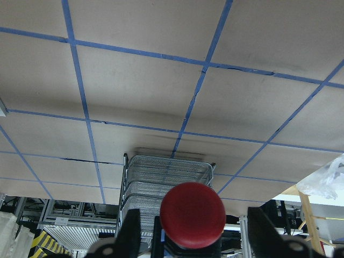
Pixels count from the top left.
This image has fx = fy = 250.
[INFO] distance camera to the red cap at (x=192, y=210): 193 mm
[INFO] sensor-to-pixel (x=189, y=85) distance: 509 mm
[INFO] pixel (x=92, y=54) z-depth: 453 mm
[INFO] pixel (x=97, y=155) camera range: 784 mm
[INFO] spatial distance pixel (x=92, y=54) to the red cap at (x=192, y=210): 365 mm
